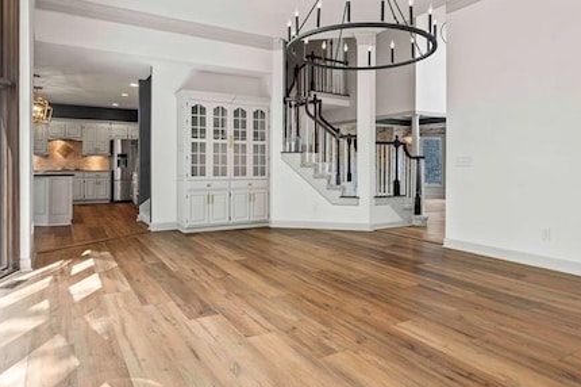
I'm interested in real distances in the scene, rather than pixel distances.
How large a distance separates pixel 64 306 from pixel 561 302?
12.8 ft

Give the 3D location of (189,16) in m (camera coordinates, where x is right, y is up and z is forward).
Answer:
(-1.48, 2.62, 6.04)

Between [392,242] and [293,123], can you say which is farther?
[293,123]

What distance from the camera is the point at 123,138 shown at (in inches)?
488

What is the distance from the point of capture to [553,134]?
13.8ft

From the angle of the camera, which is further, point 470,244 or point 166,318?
point 470,244

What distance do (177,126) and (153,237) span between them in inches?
74.4

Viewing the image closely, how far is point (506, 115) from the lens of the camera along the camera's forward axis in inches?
182

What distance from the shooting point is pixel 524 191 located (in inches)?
177

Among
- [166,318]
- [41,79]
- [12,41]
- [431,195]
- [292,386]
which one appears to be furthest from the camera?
[431,195]

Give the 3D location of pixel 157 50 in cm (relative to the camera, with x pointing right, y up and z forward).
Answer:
(-197, 214, 616)

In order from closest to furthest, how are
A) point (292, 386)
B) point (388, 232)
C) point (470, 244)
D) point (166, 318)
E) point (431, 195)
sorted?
point (292, 386) → point (166, 318) → point (470, 244) → point (388, 232) → point (431, 195)

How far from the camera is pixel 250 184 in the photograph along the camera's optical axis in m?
7.29

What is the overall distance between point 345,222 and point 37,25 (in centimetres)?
518

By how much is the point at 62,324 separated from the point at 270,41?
215 inches

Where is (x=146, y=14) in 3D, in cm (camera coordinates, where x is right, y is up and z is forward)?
(-206, 259, 591)

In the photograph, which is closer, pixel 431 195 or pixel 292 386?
pixel 292 386

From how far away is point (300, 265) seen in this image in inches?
180

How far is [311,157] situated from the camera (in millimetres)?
7286

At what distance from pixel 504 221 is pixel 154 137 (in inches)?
212

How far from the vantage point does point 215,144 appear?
6.96m

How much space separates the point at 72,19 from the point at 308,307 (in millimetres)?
4966

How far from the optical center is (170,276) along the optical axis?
4203 millimetres
